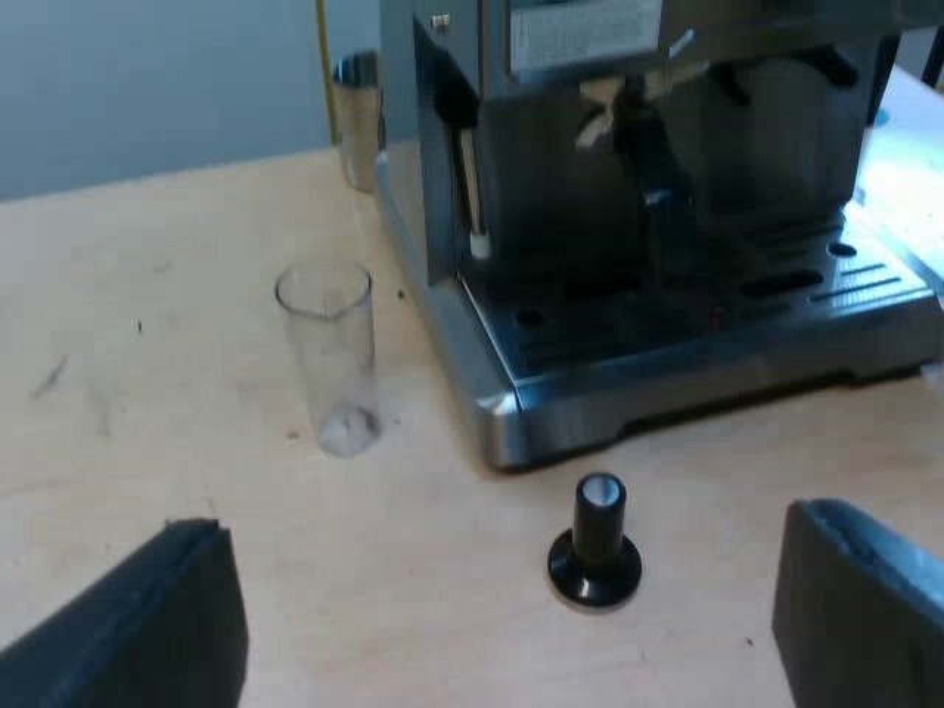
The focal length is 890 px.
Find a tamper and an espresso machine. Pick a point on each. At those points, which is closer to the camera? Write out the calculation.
Tamper: pixel (595, 564), depth ≈ 45.8 cm
Espresso machine: pixel (683, 133), depth ≈ 56.7 cm
Comparison: 45.8 < 56.7
Closer to the camera: tamper
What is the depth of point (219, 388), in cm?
58.7
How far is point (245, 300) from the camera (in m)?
0.654
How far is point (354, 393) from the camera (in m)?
0.514
